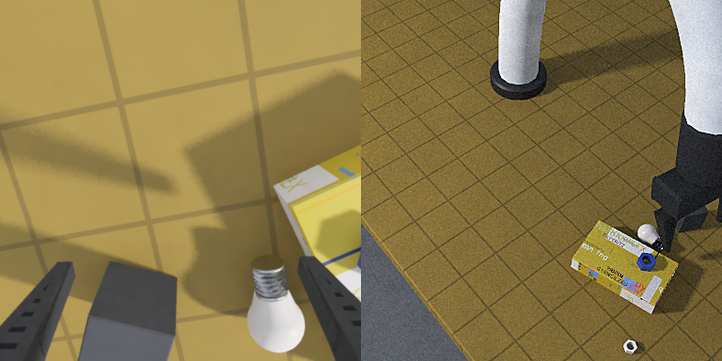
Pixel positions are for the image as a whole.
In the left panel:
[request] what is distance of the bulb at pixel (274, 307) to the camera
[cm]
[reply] 14.4 centimetres.
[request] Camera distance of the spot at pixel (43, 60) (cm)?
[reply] 13.7 centimetres.
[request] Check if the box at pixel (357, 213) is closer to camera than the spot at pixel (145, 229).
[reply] Yes.
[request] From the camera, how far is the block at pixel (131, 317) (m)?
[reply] 0.129 metres.
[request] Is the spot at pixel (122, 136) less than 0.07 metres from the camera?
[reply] No.
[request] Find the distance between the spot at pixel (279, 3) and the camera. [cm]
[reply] 13.0 centimetres.
